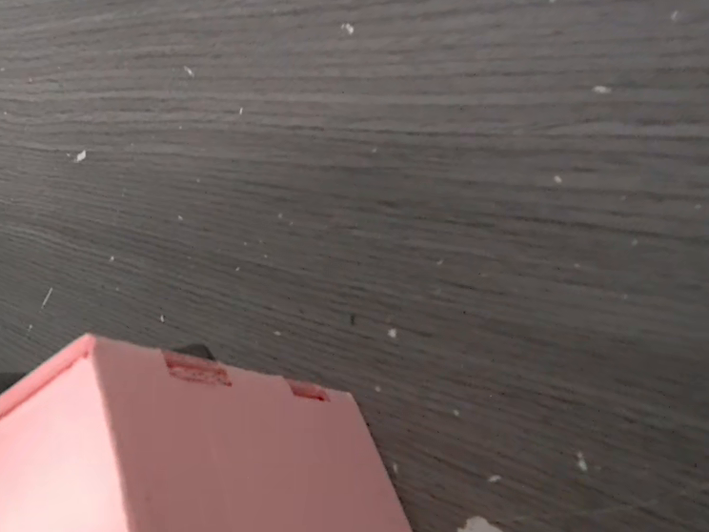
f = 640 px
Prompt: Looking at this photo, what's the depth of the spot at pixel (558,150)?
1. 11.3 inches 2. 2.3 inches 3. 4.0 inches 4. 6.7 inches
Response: 4

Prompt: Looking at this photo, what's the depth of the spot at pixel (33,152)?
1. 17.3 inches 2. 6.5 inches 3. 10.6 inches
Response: 3

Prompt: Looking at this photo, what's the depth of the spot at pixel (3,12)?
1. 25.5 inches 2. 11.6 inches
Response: 2

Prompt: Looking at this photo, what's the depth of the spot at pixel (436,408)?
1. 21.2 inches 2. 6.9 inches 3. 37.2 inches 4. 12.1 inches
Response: 2

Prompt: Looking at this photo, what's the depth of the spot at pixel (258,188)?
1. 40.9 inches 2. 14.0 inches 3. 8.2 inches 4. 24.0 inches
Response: 3

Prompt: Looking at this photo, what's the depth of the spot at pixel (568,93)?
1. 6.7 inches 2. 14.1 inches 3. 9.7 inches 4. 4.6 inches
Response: 1

